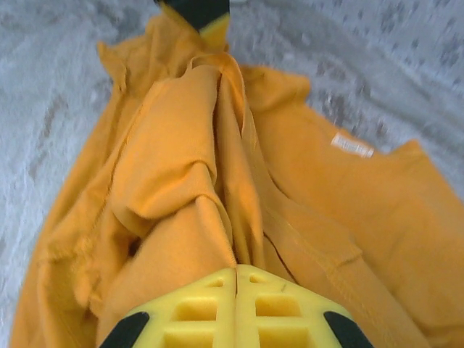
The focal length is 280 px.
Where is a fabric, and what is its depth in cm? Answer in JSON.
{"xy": [208, 170], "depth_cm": 15.2}
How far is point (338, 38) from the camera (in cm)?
48.4
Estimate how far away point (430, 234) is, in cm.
24.5
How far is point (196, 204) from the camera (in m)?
0.135
